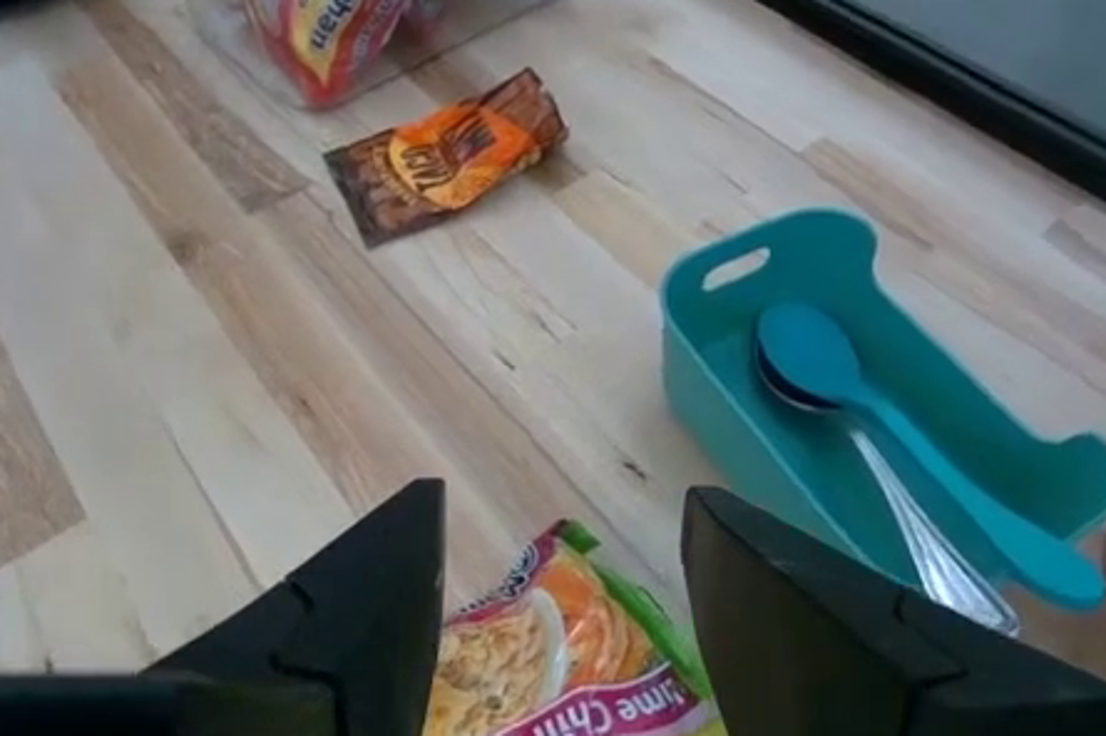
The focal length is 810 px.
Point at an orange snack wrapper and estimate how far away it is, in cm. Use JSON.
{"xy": [418, 172], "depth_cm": 43.4}
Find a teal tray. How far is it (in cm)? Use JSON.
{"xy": [1042, 478], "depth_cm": 29.0}
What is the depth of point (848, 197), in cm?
42.4
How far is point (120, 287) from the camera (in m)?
0.397
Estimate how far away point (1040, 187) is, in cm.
42.6
